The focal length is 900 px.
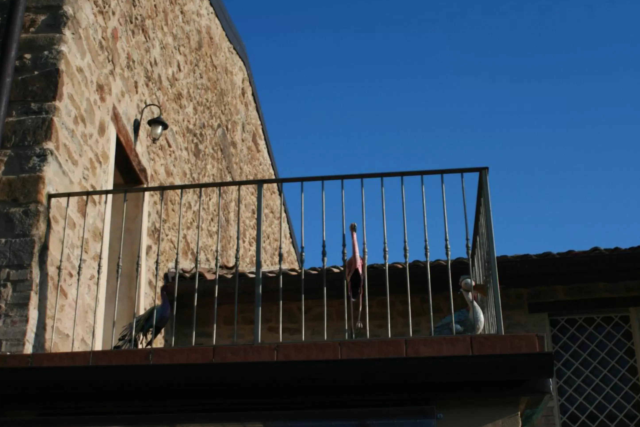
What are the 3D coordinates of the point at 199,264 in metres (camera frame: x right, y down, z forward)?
(-1.06, 0.45, 7.91)

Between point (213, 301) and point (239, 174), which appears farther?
point (239, 174)

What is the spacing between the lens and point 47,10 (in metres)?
6.89

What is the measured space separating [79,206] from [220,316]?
229 cm

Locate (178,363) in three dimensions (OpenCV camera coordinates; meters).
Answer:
(-0.87, 0.92, 5.52)

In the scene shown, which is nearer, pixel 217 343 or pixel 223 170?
pixel 217 343

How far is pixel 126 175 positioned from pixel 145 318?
1868 mm

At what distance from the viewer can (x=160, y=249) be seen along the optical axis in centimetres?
784

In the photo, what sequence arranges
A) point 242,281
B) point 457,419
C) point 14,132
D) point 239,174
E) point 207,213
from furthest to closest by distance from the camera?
point 239,174 > point 207,213 > point 242,281 > point 14,132 > point 457,419

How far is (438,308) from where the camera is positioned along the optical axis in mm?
8387

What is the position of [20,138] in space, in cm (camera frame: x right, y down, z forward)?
(-215, -54, 643)

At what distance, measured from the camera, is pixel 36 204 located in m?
6.20

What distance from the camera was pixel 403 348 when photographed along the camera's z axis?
546cm

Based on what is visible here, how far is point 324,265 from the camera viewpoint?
579 centimetres

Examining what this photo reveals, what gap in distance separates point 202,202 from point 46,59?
3909mm

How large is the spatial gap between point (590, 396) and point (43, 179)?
194 inches

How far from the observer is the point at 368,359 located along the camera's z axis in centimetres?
541

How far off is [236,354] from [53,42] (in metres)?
2.88

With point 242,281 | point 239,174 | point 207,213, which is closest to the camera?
point 242,281

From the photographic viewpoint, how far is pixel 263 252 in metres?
12.6

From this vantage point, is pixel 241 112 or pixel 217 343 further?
pixel 241 112

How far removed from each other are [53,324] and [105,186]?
157 cm

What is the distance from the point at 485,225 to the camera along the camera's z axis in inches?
233
